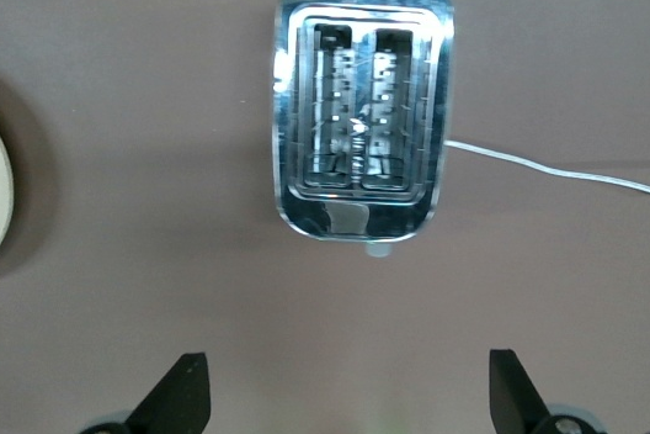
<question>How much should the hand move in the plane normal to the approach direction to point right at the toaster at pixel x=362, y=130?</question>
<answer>left by 0.003m, then up by 0.078m</answer>
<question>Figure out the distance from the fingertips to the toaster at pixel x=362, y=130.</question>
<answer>approx 0.280m</answer>
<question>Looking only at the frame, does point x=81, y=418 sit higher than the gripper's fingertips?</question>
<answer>no</answer>
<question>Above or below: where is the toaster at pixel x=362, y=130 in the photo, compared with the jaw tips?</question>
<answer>above</answer>
